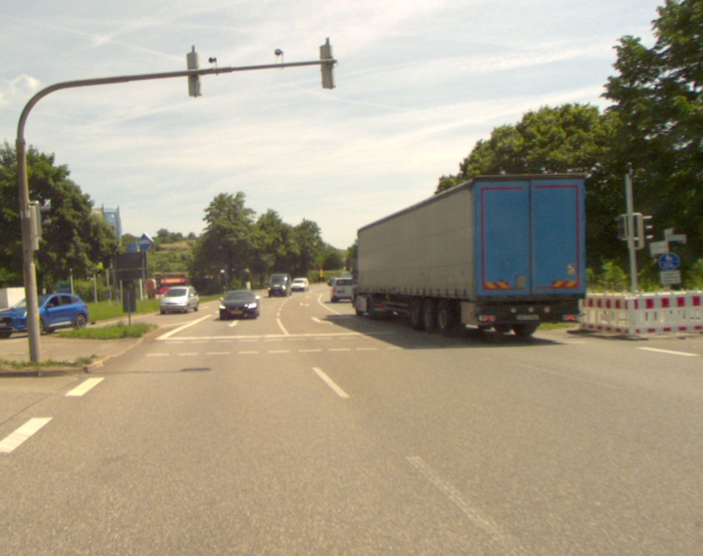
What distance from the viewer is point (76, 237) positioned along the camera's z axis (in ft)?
127

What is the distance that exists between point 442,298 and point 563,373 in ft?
20.3

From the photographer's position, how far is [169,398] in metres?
8.72

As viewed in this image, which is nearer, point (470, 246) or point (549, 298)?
point (549, 298)

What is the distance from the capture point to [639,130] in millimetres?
26759

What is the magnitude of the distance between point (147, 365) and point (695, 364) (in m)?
10.5

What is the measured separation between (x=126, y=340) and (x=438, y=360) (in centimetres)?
903

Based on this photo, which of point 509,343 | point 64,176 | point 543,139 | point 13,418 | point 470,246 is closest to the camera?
point 13,418

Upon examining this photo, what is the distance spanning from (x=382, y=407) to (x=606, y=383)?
13.7 feet

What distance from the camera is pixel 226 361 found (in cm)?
1322

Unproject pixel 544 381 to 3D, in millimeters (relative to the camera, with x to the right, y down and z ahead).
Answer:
(2896, 1702, 10872)

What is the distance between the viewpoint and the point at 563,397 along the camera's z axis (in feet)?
31.3

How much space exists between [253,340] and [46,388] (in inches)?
360

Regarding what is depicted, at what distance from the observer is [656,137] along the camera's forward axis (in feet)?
99.1

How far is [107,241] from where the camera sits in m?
41.1

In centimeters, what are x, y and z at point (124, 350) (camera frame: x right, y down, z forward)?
(-605, 191, 1511)

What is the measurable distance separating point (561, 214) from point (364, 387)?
7099mm

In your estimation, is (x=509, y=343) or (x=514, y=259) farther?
(x=509, y=343)

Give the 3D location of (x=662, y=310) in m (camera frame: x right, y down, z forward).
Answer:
(7.23, 0.86, 17.37)

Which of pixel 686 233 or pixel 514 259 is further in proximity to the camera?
pixel 686 233

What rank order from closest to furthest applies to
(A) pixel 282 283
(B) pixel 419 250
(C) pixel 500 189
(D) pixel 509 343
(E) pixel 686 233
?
(C) pixel 500 189
(D) pixel 509 343
(B) pixel 419 250
(E) pixel 686 233
(A) pixel 282 283

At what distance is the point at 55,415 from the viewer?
7.35 meters

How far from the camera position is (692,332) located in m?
17.6
